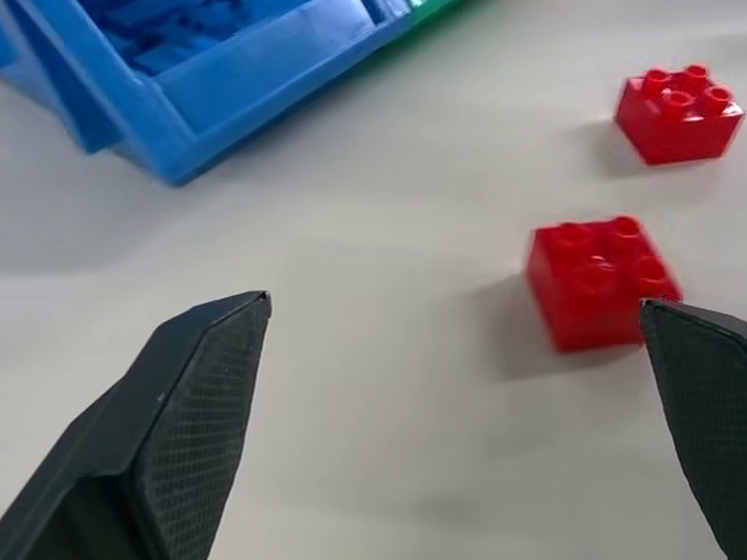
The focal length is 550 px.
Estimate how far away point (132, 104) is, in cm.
16.4
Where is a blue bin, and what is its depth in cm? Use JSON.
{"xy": [166, 53], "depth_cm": 23.1}
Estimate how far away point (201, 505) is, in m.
0.070
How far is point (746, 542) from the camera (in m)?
0.070
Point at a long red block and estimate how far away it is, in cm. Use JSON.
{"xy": [591, 271], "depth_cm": 14.6}
